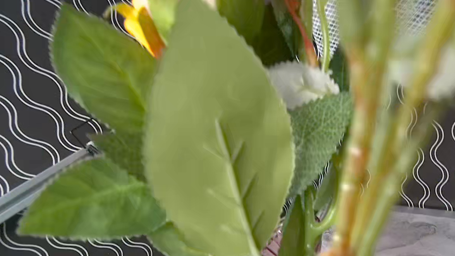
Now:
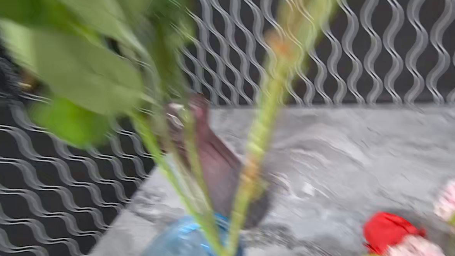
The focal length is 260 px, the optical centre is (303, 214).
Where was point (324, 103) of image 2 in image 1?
[444, 209]
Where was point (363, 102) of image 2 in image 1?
out of view
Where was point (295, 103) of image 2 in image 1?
[405, 205]
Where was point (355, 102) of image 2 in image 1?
out of view
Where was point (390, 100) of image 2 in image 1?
out of view
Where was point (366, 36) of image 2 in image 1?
out of view
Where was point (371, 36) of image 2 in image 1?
out of view
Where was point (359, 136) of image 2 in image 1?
out of view
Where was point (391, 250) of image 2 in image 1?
out of view
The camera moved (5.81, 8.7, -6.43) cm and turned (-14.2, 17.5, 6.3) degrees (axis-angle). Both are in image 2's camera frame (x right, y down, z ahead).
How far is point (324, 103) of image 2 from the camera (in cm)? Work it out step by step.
Match in image 1: (444, 209)
Lens distortion: small, but non-square pixels can throw off triangulation
Depth by eye ≈ 65.9 cm
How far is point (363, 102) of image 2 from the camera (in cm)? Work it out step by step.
Match in image 1: out of view, so can't triangulate
Depth by eye ≈ 61.2 cm
